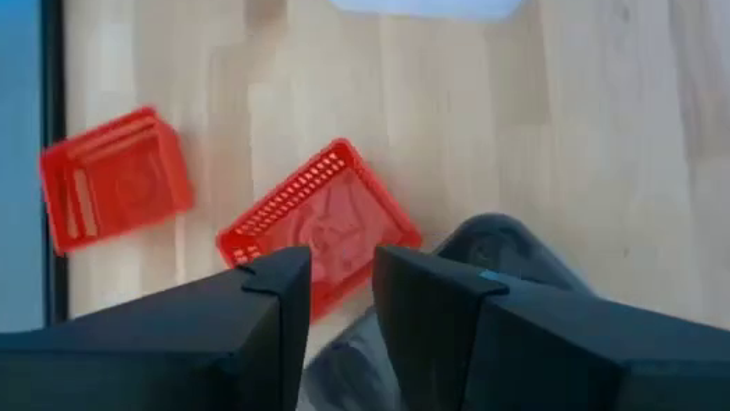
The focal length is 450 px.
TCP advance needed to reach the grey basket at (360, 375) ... 0.184 meters
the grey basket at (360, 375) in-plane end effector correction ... 0.035 meters right, 0.200 meters down
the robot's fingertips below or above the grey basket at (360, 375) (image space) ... above
